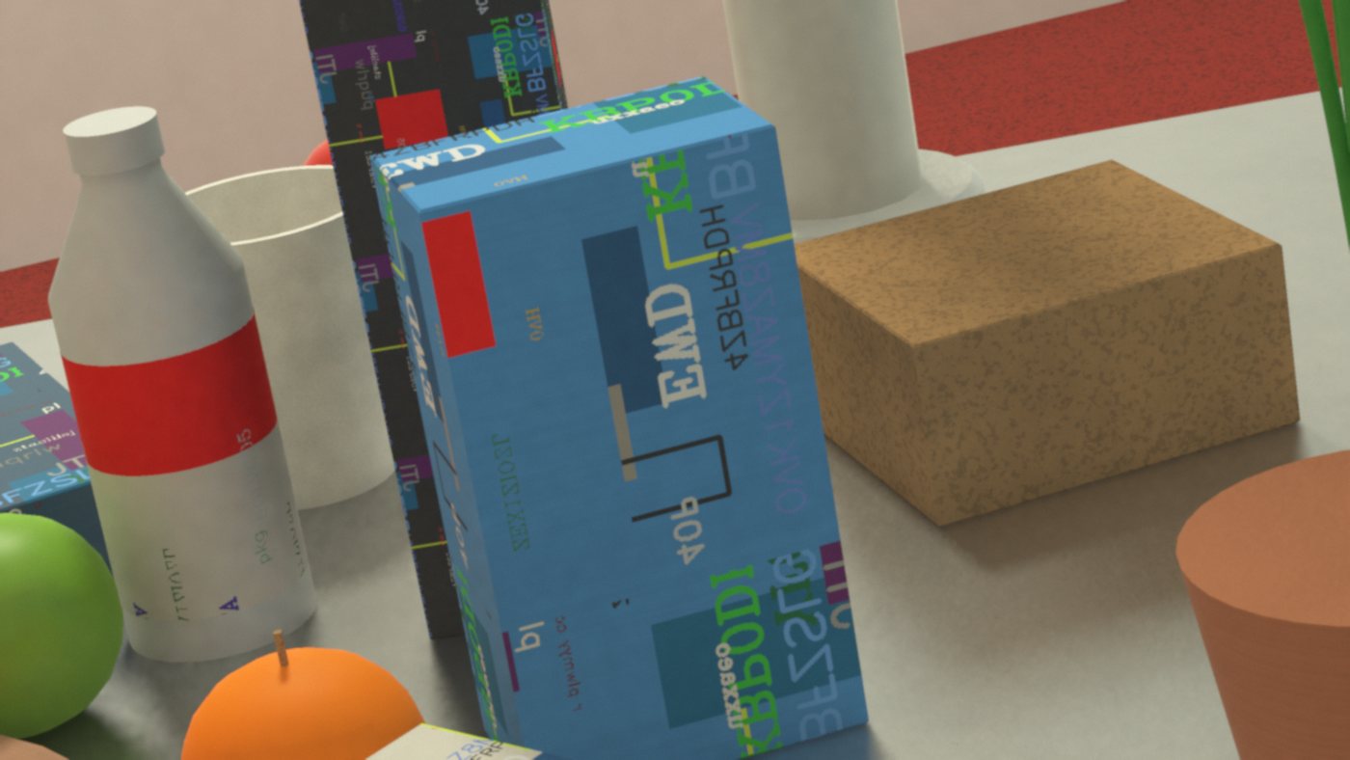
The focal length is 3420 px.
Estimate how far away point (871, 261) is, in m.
1.188
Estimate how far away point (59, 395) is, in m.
1.274
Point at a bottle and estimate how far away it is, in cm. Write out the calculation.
Pixel: (174, 406)
Endpoints: (106, 111), (232, 655)
Apparent size = √((232 − 106)² + (655 − 111)²) = 558 px
Real size ≈ 18.2 cm
Depth = focal length × real size ÷ apparent size = 3420 × 18.2 ÷ 558 = 111.5 cm
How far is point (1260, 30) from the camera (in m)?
4.642
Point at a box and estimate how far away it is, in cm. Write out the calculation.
Pixel: (626, 428)
Endpoints: (434, 475), (818, 398)
Apparent size = √((818 − 434)² + (475 − 398)²) = 392 px
Real size ≈ 11.5 cm
Depth = focal length × real size ÷ apparent size = 3420 × 11.5 ÷ 392 = 100.3 cm
